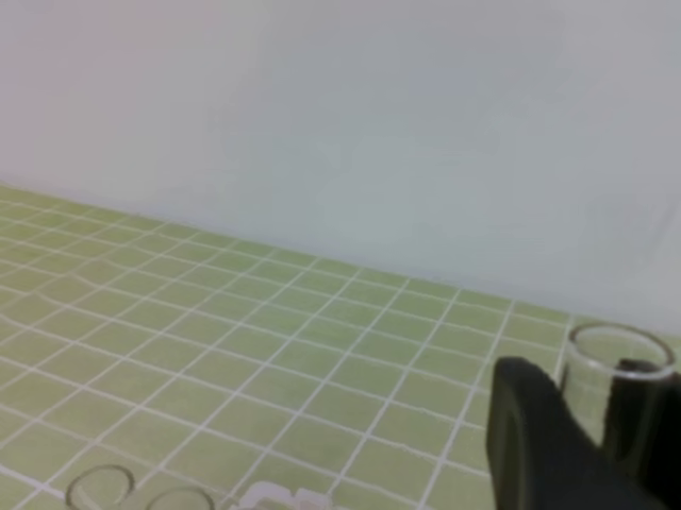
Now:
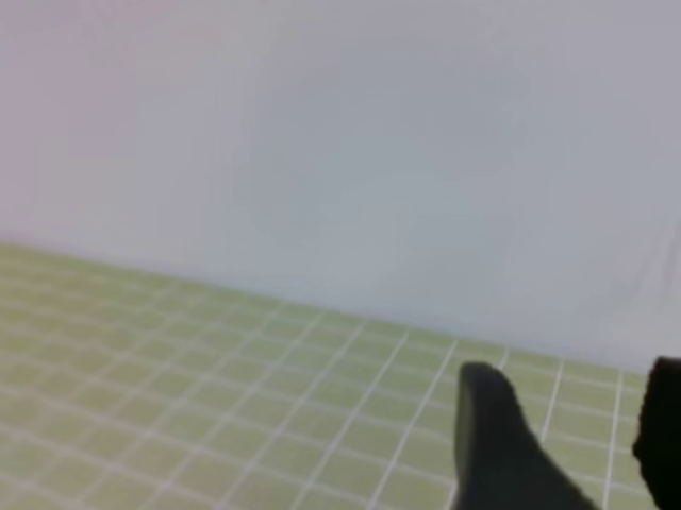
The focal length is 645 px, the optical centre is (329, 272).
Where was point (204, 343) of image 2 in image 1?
[191, 279]
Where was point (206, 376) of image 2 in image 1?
[192, 309]
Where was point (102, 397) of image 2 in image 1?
[78, 322]
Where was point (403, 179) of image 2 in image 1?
[415, 113]
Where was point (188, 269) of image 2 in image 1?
[178, 210]
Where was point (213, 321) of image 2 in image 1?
[201, 260]
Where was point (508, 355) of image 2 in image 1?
[512, 308]
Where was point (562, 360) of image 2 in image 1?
[570, 315]
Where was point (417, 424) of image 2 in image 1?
[416, 365]
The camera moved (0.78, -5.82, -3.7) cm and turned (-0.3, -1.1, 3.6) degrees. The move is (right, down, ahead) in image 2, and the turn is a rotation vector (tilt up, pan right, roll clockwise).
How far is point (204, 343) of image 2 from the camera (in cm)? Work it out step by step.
In image 1: (191, 279)
Lens distortion: small
Corrected for the turn = (191, 279) rotated by (0.3, 1.1, -3.6) degrees = (205, 284)
Shift in y = 284 - 343 = -59 px
Pixels from centre = 284 - 272 = 12 px
Depth = (focal length * move down - pixels from centre * move ahead) / shift = (645 * (-5.82) - 12 * (-3.7)) / (-59) = (-3753.9 - (-44.4)) / (-59) = -3709.5 / (-59) = 62.9 cm
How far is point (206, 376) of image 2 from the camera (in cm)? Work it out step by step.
In image 1: (192, 309)
Lens distortion: small
Corrected for the turn = (192, 309) rotated by (0.3, 1.1, -3.6) degrees = (207, 314)
Shift in y = 314 - 376 = -62 px
Pixels from centre = 314 - 272 = 42 px
Depth = (focal length * move down - pixels from centre * move ahead) / shift = (645 * (-5.82) - 42 * (-3.7)) / (-62) = (-3753.9 - (-155.4)) / (-62) = -3598.5 / (-62) = 58.0 cm
